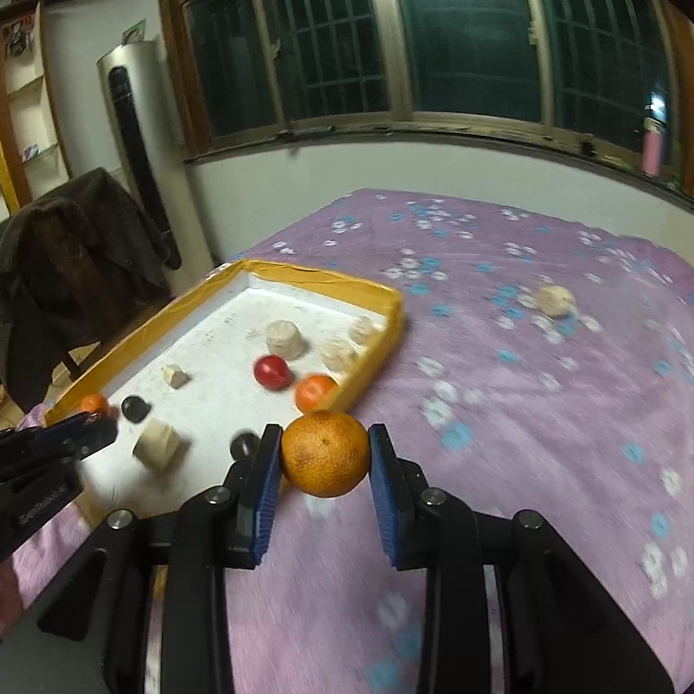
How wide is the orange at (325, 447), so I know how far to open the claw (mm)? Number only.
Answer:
27
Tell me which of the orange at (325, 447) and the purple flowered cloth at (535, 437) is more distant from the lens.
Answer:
purple flowered cloth
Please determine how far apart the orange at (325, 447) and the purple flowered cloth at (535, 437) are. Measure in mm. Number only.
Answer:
190
